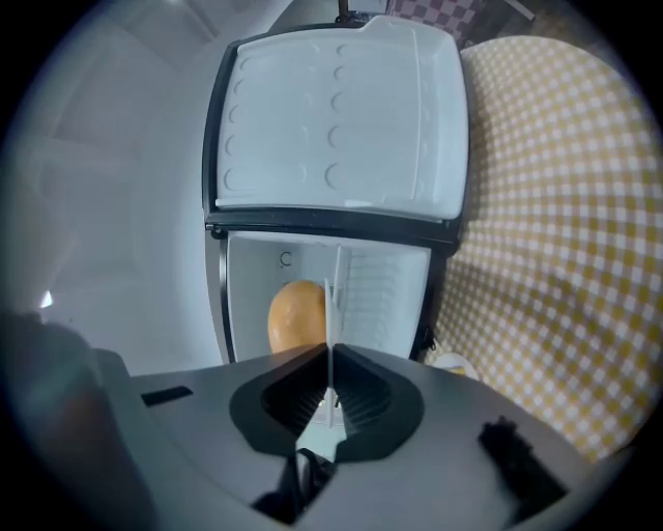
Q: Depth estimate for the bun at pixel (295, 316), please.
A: 123 mm.
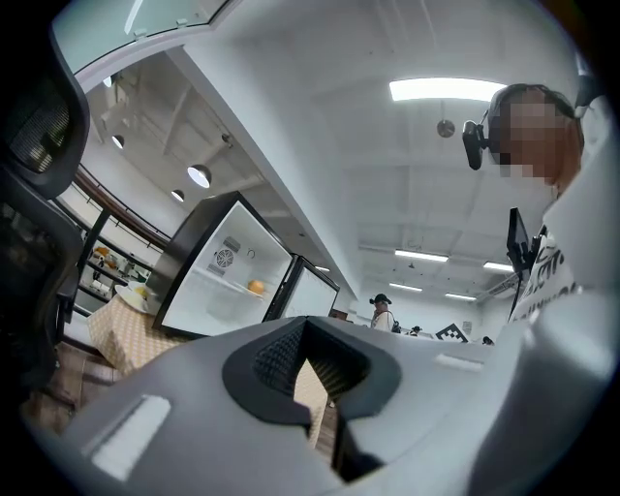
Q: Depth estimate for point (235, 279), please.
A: 661 mm.
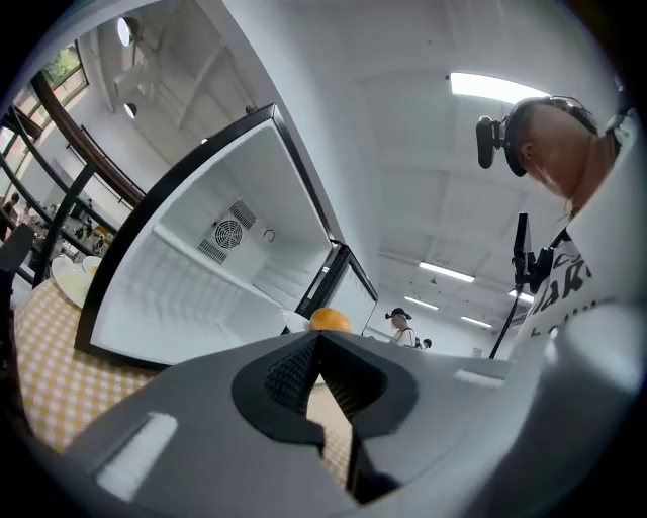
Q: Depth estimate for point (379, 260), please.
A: 4625 mm.
